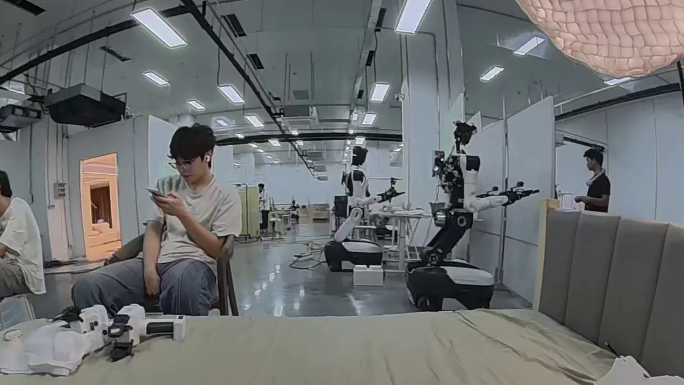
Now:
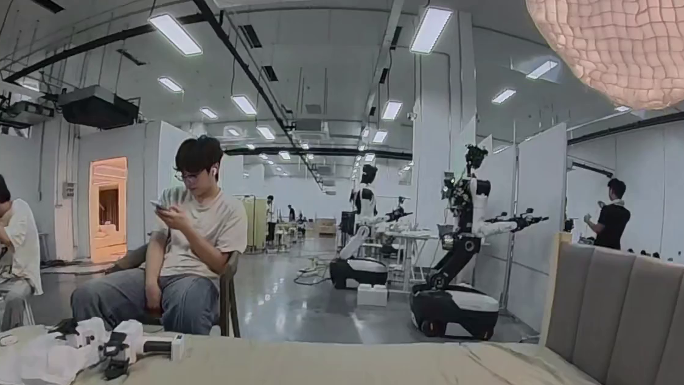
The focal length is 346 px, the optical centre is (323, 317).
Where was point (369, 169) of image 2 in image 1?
[359, 151]
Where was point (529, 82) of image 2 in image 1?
[516, 58]
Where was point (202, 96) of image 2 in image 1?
[189, 88]
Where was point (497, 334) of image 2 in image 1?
[492, 306]
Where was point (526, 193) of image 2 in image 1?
[516, 168]
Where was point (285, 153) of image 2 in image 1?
[274, 140]
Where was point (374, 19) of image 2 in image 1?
[358, 2]
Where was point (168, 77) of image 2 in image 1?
[154, 71]
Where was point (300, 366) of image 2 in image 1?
[299, 337]
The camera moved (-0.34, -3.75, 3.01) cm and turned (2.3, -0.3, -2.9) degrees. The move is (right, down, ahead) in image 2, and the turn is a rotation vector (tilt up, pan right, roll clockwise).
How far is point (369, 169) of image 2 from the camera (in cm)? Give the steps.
Same point in image 1: (359, 151)
Lens distortion: too large to triangulate
Depth: about 400.7 cm
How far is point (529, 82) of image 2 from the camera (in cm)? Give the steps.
Same point in image 1: (516, 58)
Lens distortion: too large to triangulate
Depth: about 543.4 cm
